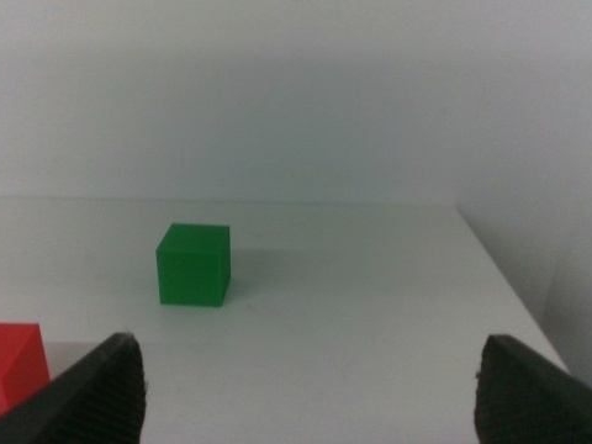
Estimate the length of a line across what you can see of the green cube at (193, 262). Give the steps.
Actual size ≈ 7.1 cm
Edge pixels: (193, 225), (193, 306)
Size in pixels = 306 - 225 = 81 px
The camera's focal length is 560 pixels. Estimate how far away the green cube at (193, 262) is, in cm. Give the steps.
Distance from the camera = focal length * actual size / size in pixels = 560 * 7.1 / 81 = 49.1 cm
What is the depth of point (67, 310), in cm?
45.1
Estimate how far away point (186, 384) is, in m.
0.381
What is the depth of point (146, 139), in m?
0.640
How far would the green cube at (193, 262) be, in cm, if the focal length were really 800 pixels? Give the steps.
Distance from the camera = focal length * actual size / size in pixels = 800 * 7.1 / 81 = 70.1 cm
